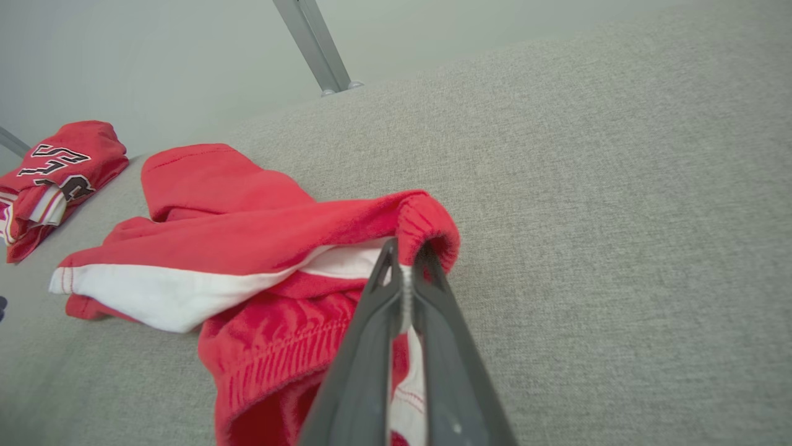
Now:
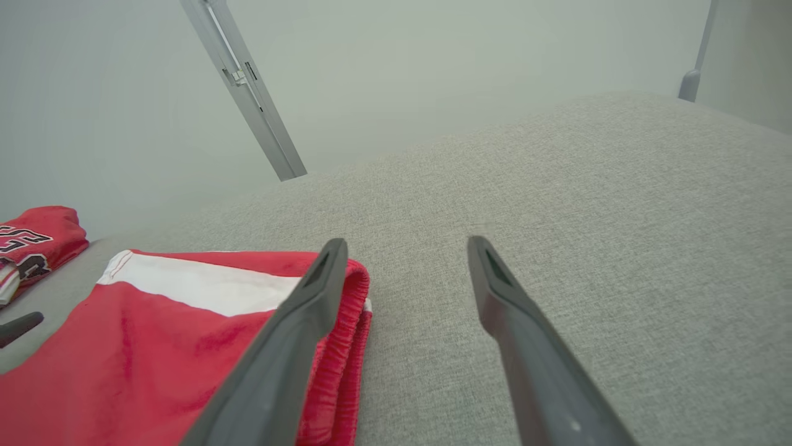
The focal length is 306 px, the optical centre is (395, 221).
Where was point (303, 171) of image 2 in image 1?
[347, 79]
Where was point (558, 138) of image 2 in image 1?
[713, 63]
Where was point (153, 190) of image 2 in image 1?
[193, 98]
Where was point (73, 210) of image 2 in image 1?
[108, 125]
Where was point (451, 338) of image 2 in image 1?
[522, 379]
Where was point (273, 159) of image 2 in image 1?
[313, 65]
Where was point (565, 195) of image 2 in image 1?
[723, 168]
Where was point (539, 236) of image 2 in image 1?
[674, 237]
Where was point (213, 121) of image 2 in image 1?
[244, 17]
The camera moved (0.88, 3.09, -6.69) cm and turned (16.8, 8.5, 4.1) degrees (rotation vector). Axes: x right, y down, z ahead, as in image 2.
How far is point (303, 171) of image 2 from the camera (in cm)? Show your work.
Match in image 1: (347, 79)
Lens distortion: small
Without the rotation = (347, 79) rotated by (-16.8, -8.5, -4.1) degrees = (298, 180)
Disparity in y = 180 - 171 = 9 px, too small to triangulate
Estimated depth ~ 75.1 cm
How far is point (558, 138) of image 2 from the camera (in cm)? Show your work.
Match in image 1: (713, 63)
Lens distortion: too large to triangulate
Estimated depth ~ 32.3 cm
